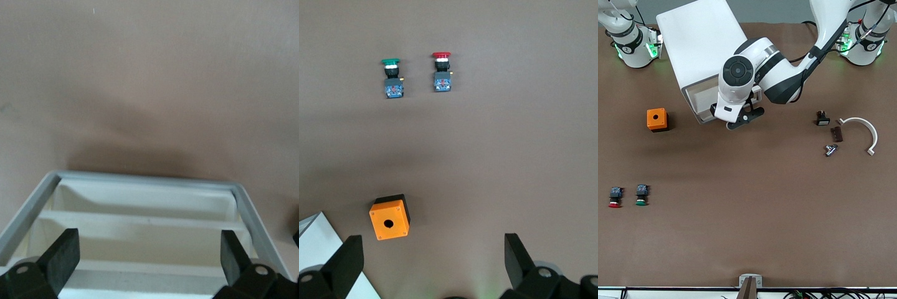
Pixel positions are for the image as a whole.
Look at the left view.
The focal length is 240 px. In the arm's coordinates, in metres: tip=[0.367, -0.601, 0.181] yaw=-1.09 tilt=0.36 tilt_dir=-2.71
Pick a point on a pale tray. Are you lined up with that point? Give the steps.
Pale tray: pixel (151, 205)
Spot straight below the gripper: (159, 138)
Error right in the picture ≈ -0.014 m
Error up in the picture ≈ -0.099 m
Picture right, in the arm's axes = (cos(yaw), sin(yaw)) = (cos(-1.09), sin(-1.09)) = (0.462, -0.887)
Picture up, in the arm's axes = (-sin(yaw), cos(yaw)) = (0.887, 0.462)
Move = error right × picture right + error up × picture up = -0.014 × (0.462, -0.887) + (-0.099) × (0.887, 0.462) = (-0.094, -0.033) m
New position = tip + move = (0.367, -0.601) + (-0.094, -0.033) = (0.273, -0.634) m
Length of the move = √((-0.094)² + (-0.033)²) = 0.100 m
Lined up (within 0.02 m)? 0.100 ≥ 0.02, so no
